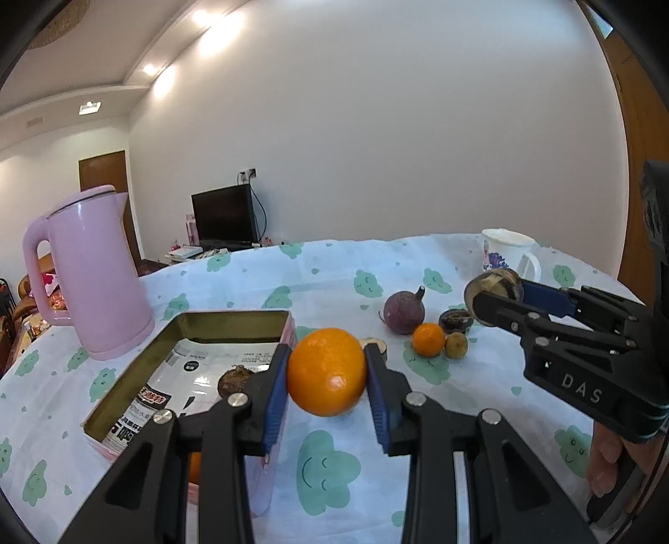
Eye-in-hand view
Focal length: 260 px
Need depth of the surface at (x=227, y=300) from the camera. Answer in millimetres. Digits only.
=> 387
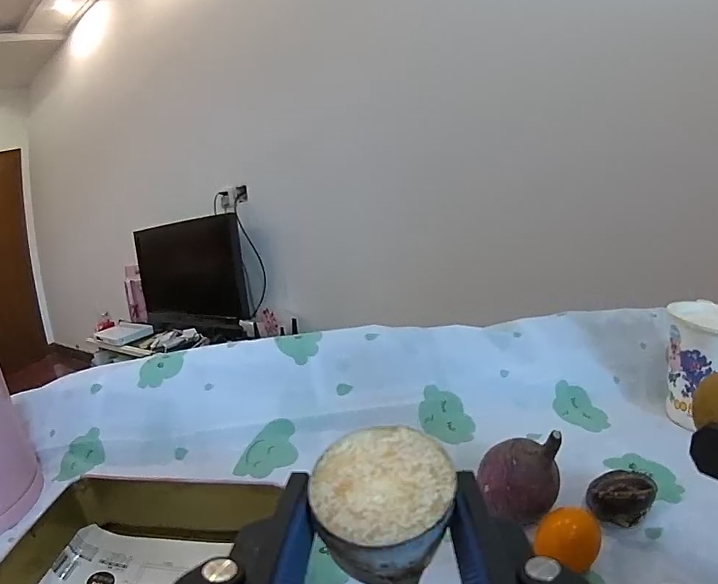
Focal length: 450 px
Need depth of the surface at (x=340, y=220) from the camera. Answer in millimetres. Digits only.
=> 1591
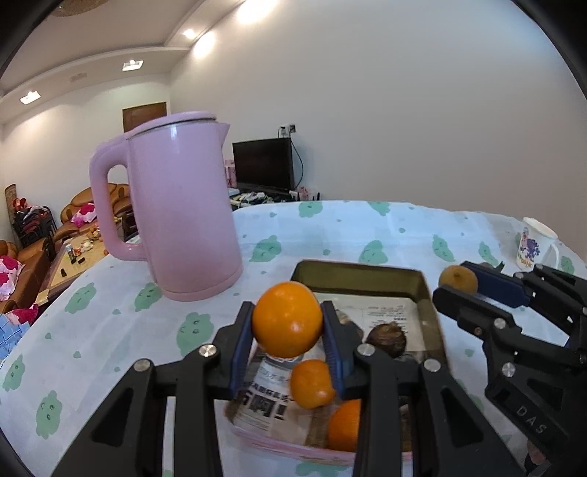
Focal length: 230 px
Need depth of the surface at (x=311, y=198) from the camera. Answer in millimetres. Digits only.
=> 1604
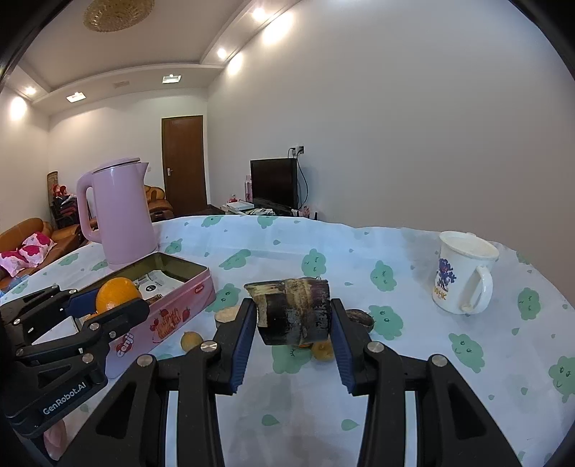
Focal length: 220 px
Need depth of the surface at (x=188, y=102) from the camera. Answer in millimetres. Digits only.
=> 3409
